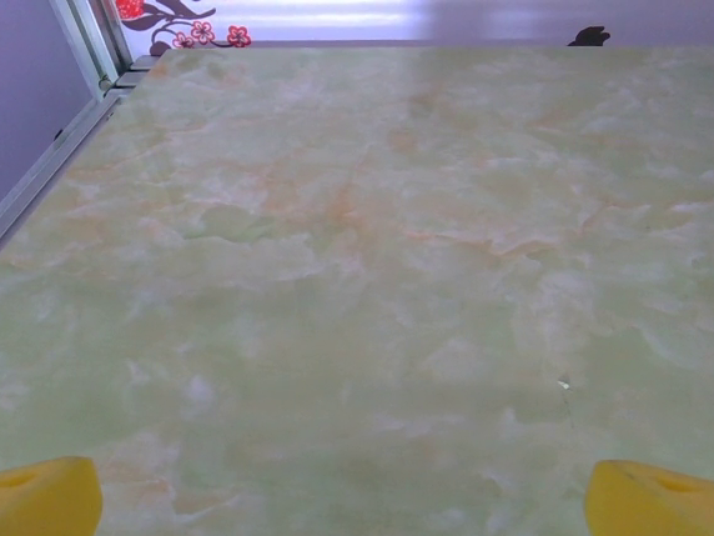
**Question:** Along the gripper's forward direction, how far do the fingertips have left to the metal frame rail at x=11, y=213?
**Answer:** 221 millimeters

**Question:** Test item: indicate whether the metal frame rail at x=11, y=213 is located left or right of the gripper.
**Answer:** Left

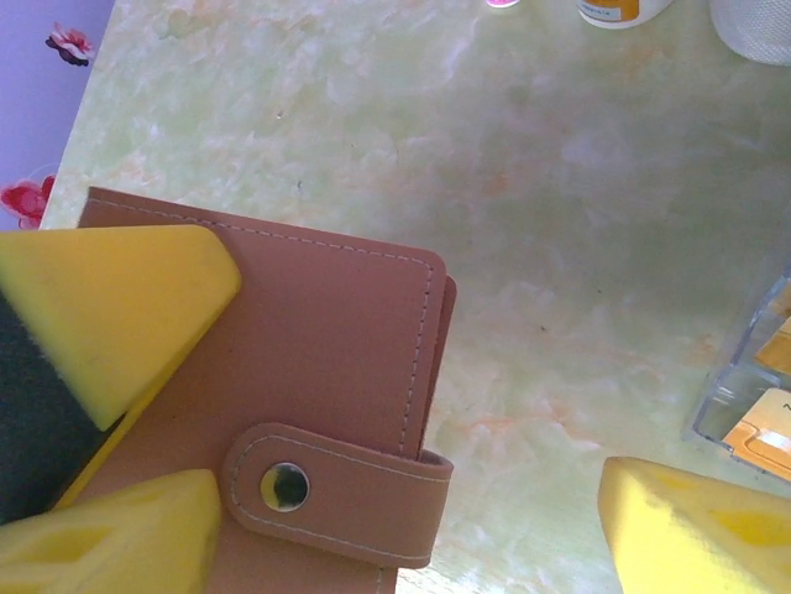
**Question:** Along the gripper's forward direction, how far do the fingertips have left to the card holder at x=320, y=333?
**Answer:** 18 millimeters

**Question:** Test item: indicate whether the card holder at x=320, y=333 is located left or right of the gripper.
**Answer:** Left

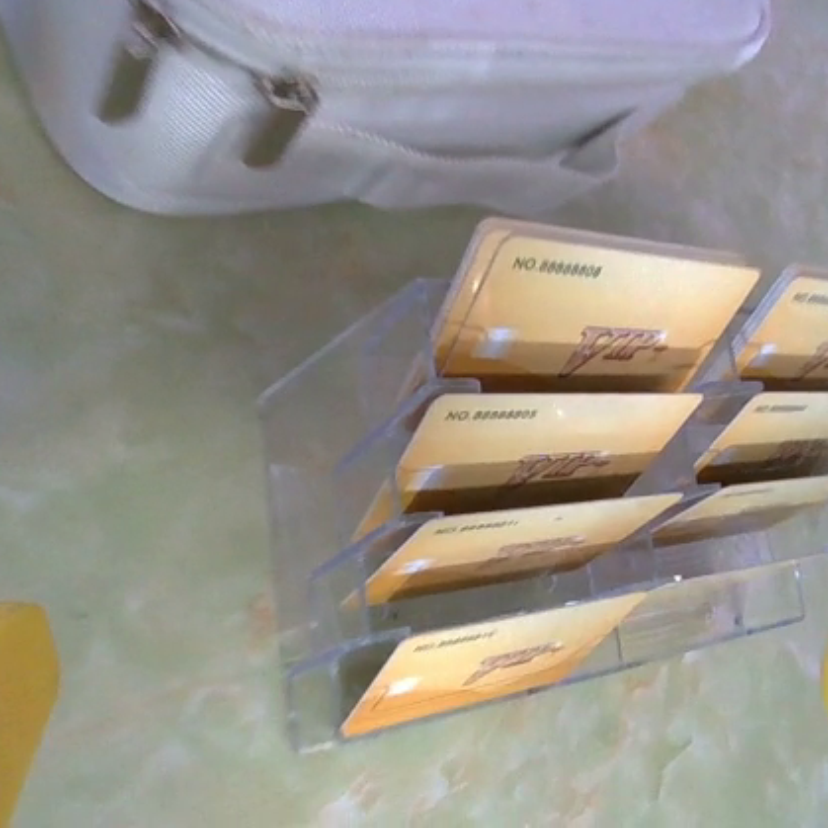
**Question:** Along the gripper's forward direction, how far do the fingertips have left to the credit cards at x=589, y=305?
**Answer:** 97 millimeters

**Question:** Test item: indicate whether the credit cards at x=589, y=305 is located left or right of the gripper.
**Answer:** Right

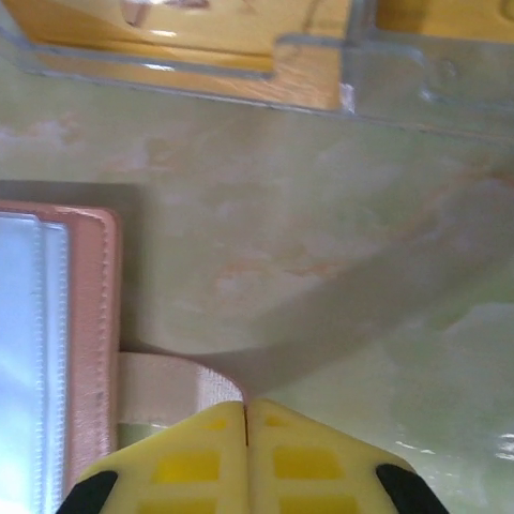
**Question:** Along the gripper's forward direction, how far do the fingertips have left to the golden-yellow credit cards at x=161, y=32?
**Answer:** 38 millimeters

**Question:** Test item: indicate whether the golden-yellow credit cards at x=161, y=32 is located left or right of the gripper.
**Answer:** Left

